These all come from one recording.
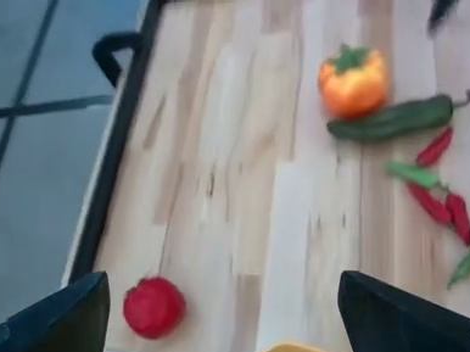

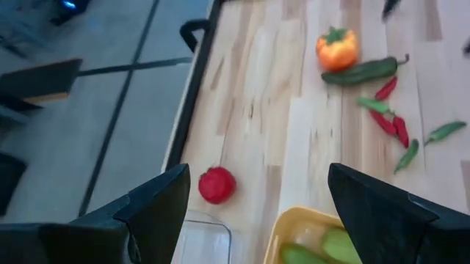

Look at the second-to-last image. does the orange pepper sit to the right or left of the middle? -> right
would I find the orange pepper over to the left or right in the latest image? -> right
